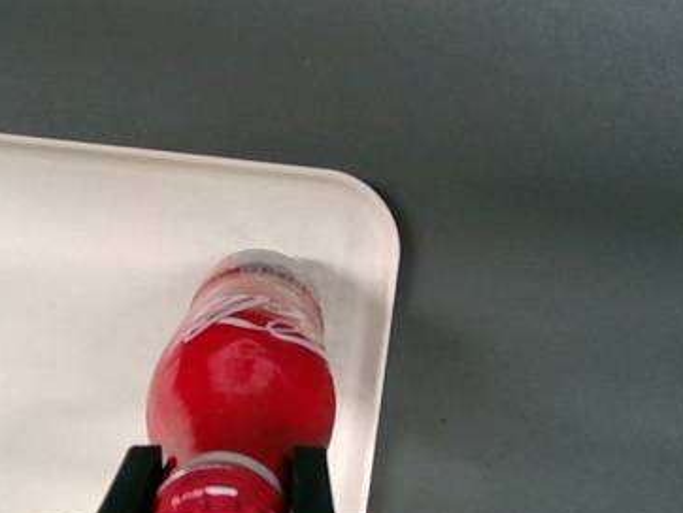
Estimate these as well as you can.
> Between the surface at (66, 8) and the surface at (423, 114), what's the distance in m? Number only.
0.168
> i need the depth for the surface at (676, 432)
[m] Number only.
0.328
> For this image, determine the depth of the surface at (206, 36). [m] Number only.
0.318
